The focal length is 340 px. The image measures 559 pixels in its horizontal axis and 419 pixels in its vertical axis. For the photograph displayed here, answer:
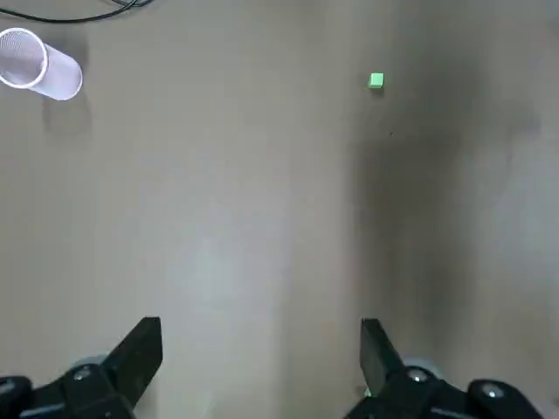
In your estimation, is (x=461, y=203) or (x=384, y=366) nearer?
(x=384, y=366)

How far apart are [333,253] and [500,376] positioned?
39.3 centimetres

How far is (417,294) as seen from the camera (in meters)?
0.627

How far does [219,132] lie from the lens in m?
0.618

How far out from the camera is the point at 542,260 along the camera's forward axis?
0.609 meters

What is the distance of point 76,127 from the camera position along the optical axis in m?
0.631

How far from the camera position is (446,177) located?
60.5 centimetres

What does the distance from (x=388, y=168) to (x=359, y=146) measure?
2.57 inches

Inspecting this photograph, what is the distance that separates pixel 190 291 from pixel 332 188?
332 mm

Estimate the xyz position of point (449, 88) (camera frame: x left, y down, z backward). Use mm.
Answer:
(-296, -221, -591)

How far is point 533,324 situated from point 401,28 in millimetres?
588

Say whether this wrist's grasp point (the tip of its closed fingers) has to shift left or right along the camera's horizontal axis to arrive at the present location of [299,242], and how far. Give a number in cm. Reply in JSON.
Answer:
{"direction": "right", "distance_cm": 4.2}

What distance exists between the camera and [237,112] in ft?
2.012

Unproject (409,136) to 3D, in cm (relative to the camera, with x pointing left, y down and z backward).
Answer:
(-22.9, -13.9, -60.2)

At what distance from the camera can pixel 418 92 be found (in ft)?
1.951

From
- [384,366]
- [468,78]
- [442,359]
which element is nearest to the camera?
[384,366]

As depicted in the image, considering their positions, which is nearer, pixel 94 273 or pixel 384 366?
pixel 384 366

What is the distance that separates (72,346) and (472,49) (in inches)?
36.82

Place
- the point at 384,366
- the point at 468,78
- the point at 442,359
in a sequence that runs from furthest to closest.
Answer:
the point at 442,359 > the point at 468,78 > the point at 384,366

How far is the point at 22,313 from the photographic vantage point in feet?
2.195

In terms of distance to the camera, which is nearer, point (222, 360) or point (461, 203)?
point (461, 203)

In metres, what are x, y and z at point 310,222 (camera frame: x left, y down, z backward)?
(-0.054, 0.014, -0.625)

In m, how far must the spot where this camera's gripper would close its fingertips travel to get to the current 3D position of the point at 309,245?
0.477

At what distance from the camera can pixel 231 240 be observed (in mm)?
635

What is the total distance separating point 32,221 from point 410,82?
0.752 meters

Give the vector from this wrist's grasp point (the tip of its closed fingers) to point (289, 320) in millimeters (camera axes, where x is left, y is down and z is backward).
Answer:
(-25, 152, -487)

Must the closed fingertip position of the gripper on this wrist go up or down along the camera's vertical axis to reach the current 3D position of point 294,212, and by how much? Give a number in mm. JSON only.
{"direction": "up", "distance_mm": 54}
